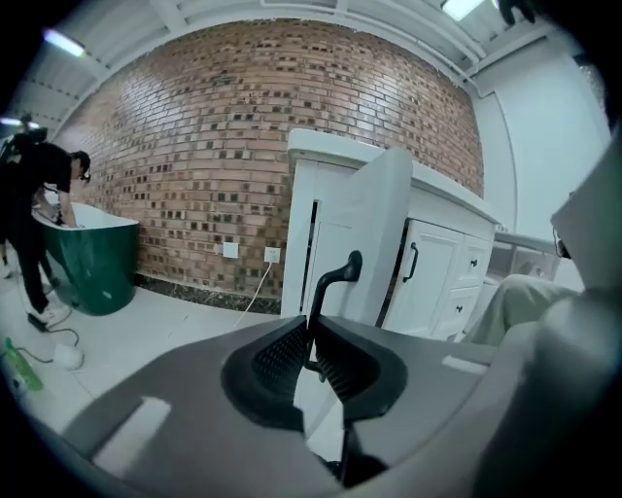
Would you say the point at (295, 298) or the point at (242, 242) is farther from the camera?
1: the point at (242, 242)
2: the point at (295, 298)

1: the point at (242, 242)

What's the depth to the point at (191, 284)?
1: 3827 millimetres
2: 808 millimetres
3: 2279 millimetres
4: 1357 millimetres

2: 808 millimetres

Tell me if the point at (282, 203) is nearer to the camera than 300 millimetres.
1: Yes
2: No

2: No

Estimate depth: the point at (319, 171).
1: 167 millimetres
2: 323 millimetres

2: 323 millimetres

